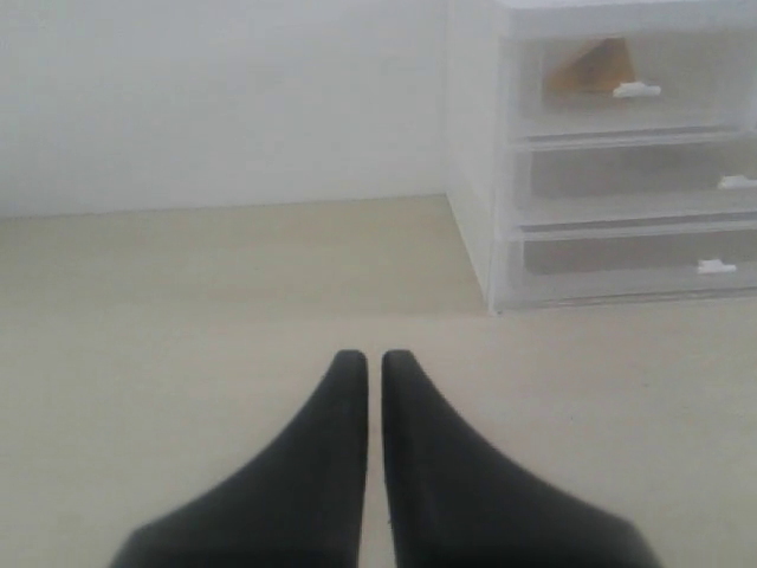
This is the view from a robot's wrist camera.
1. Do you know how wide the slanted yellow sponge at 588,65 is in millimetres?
30 millimeters
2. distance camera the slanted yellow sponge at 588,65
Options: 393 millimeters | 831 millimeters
393 millimeters
